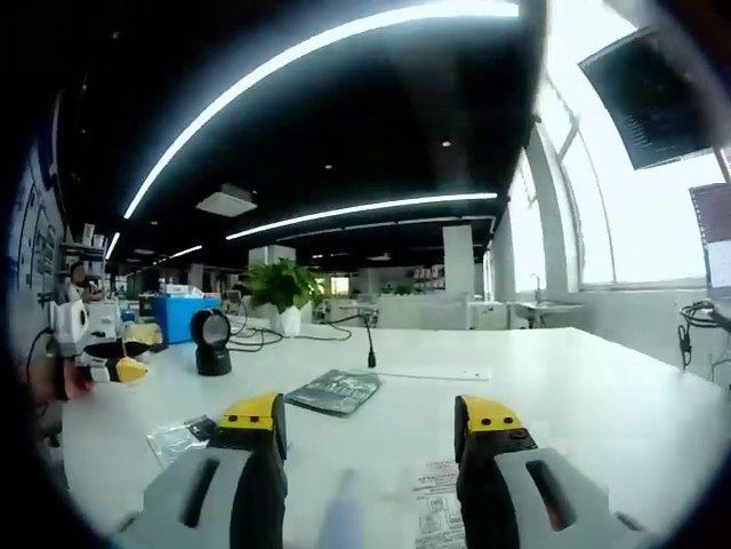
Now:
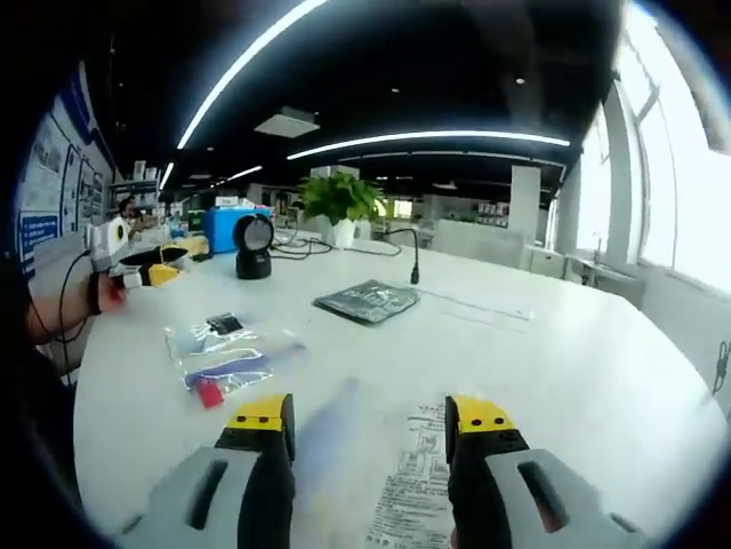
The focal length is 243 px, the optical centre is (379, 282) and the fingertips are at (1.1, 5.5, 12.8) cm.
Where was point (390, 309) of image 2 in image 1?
[358, 397]
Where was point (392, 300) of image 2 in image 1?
[358, 387]
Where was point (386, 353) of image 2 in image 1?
[369, 440]
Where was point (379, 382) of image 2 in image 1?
[373, 467]
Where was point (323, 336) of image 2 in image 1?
[304, 434]
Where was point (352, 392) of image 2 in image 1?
[352, 481]
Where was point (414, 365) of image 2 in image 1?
[398, 445]
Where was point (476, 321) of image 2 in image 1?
[440, 392]
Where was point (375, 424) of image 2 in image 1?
[384, 503]
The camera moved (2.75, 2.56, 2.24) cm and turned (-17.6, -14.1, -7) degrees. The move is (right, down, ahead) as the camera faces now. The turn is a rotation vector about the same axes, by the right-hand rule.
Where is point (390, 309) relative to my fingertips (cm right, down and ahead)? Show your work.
In image 1: (358, 397)
Lens distortion: too large to triangulate
Depth by eye ≈ 35.5 cm
Right of the camera = (x - centre x) · depth / focal length = (390 - 379) · 35.5 / 243 = 1.6 cm
Down from the camera = (y - centre y) · depth / focal length = (309 - 282) · 35.5 / 243 = 3.9 cm
Offset = (right, down, depth) - fingertips = (1.6, 3.9, 35.5) - (1.1, 5.5, 12.8) = (0.5, -1.6, 22.7) cm
Between the fingers? no
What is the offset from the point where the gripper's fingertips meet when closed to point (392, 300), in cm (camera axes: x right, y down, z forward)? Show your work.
In image 1: (358, 387)
Lens distortion: too large to triangulate
Depth by eye ≈ 39.3 cm
Right of the camera = (x - centre x) · depth / focal length = (392 - 379) · 39.3 / 243 = 2.1 cm
Down from the camera = (y - centre y) · depth / focal length = (300 - 282) · 39.3 / 243 = 2.9 cm
Offset = (right, down, depth) - fingertips = (2.1, 2.9, 39.3) - (1.1, 5.5, 12.8) = (1.0, -2.6, 26.5) cm
Between the fingers? no
